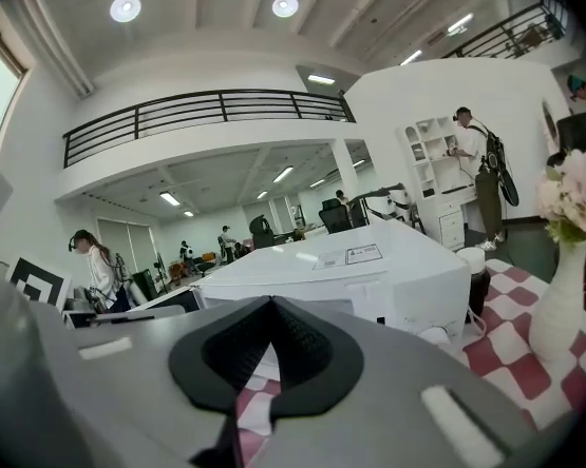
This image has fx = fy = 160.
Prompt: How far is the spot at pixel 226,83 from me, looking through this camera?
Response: 1.54 m.

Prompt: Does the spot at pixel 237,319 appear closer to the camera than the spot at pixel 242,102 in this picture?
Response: Yes.

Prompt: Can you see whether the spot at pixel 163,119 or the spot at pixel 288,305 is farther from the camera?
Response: The spot at pixel 163,119.

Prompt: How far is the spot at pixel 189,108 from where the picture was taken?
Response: 1.43 m.

